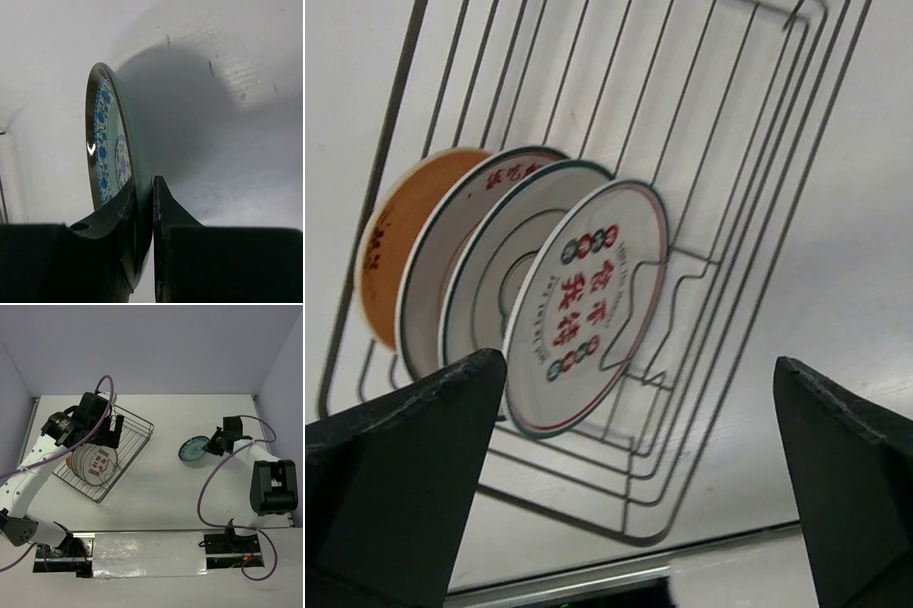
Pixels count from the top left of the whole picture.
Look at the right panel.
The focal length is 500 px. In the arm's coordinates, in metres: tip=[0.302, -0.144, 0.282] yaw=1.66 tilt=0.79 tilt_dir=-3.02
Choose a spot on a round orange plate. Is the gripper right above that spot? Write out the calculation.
Round orange plate: at (384, 266)
Going straight down, the gripper lands at: (658, 297)
Error right in the image ≈ -0.163 m
Error up in the image ≈ 0.026 m
Image right, in the arm's axes = (cos(yaw), sin(yaw)) = (cos(1.66), sin(1.66)) = (-0.089, 0.996)
Image up, in the arm's axes = (-sin(yaw), cos(yaw)) = (-0.996, -0.089)
Move = error right * image right + error up * image up = -0.163 * (-0.089, 0.996) + 0.026 * (-0.996, -0.089) = (-0.011, -0.165) m
New position = tip + move = (0.302, -0.144) + (-0.011, -0.165) = (0.291, -0.309) m
Distance to move = sqrt((-0.011)^2 + (-0.165)^2) = 0.165 m
Lined up (within 0.02 m)? 0.165 >= 0.02, so no
